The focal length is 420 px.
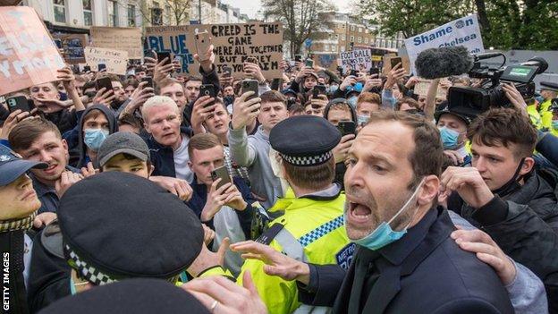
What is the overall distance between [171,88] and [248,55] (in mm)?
2072

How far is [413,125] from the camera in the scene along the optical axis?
1.75 m

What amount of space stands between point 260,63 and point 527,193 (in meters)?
5.63

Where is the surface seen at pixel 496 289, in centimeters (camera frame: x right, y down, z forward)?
(73, 44, 142)

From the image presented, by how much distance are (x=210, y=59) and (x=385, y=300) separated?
14.5 feet

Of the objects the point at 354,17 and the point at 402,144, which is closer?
the point at 402,144

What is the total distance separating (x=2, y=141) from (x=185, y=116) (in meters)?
2.32

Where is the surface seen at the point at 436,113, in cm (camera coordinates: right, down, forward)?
(171, -47, 458)

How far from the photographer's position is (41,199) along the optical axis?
3.11m

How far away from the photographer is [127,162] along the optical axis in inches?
118

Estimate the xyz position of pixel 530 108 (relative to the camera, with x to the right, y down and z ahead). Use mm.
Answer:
(3798, -728, 6383)

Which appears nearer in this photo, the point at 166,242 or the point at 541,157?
the point at 166,242

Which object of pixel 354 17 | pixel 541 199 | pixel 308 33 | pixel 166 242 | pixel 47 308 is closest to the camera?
pixel 47 308

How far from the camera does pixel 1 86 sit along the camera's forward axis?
4.03 meters

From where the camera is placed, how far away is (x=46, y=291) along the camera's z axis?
1.97 metres

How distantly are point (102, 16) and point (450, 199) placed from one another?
32.3 meters

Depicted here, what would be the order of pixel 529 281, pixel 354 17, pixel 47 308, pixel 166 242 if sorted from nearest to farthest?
1. pixel 47 308
2. pixel 166 242
3. pixel 529 281
4. pixel 354 17

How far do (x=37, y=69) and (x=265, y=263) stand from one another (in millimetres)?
3730

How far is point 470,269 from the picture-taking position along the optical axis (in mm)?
1443

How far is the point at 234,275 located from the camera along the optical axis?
2.70 m

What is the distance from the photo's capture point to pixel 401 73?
5.71 meters

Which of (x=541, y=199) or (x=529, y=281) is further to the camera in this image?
(x=541, y=199)

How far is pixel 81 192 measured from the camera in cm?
128
